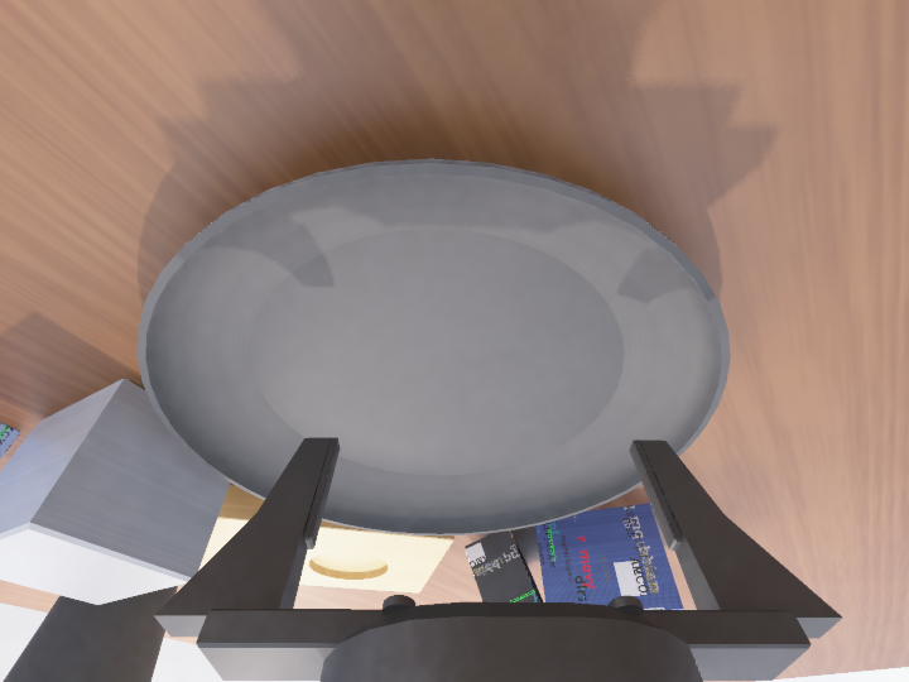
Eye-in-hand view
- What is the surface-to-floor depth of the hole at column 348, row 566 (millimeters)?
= 4
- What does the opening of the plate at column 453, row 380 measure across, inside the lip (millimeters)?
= 175
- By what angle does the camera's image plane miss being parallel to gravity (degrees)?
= 45
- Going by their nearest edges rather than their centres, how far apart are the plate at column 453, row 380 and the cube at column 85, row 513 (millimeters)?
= 5
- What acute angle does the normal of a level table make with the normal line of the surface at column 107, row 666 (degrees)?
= 84
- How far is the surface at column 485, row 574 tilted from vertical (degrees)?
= 0
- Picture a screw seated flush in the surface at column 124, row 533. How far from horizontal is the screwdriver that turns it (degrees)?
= 0
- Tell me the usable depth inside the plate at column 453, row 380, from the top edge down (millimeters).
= 17
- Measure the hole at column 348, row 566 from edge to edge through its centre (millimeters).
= 44
